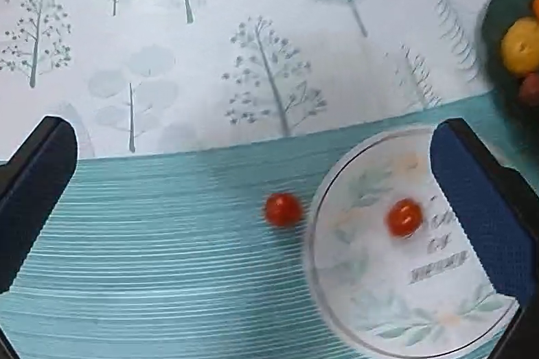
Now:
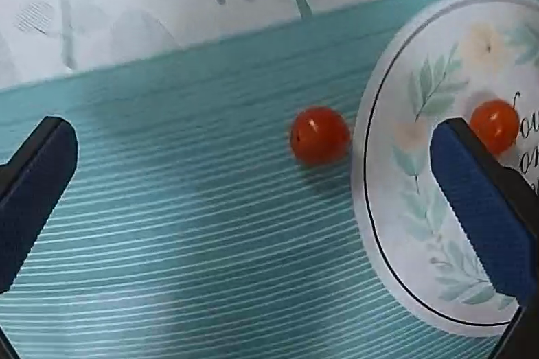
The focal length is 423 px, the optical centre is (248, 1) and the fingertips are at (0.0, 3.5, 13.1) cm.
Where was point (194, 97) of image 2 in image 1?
[209, 179]
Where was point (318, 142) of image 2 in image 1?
[282, 215]
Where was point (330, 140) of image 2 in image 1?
[290, 214]
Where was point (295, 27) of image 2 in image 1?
[279, 143]
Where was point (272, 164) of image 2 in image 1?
[250, 225]
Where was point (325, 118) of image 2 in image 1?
[288, 201]
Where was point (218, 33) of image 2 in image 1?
[230, 142]
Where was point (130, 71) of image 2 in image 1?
[170, 158]
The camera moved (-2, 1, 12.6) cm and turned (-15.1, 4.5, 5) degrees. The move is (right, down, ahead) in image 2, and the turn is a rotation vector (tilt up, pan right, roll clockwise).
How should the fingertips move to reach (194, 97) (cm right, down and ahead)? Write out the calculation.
In image 1: (209, 179)
Lens distortion: too large to triangulate
Depth by eye ≈ 19.8 cm
Right of the camera = (x - centre x) × depth / focal length = (194 - 248) × 19.8 / 423 = -2.5 cm
Down from the camera = (y - centre y) × depth / focal length = (97 - 1) × 19.8 / 423 = 4.5 cm
From the fingertips = (right, down, depth) - fingertips = (-2.5, 4.5, 19.8) - (0.0, 3.5, 13.1) = (-2.5, 1.0, 6.7) cm
Would closing now pinch that exact spot? no
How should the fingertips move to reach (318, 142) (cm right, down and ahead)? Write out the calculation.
In image 1: (282, 215)
Lens distortion: large, but it mostly cancels out here
With the camera's turn undone = (282, 215) rotated by (15.1, -4.5, -5) degrees = (259, 86)
Disparity in x = 259 - 318 = -59 px
Pixels from centre = 259 - 248 = 11 px
Depth = (focal length × move right - pixels from centre × move ahead) / disparity = (423 × (-2) - 11 × 12.6) / (-59) = (-846 - 138.6) / (-59) = -984.6 / (-59) = 16.7 cm
Right of the camera ≈ 2.9 cm
Down from the camera ≈ 5.8 cm
From the fingertips = (right, down, depth) - fingertips = (2.9, 5.8, 16.7) - (0.0, 3.5, 13.1) = (2.9, 2.3, 3.6) cm
Would closing now pinch that exact spot? no
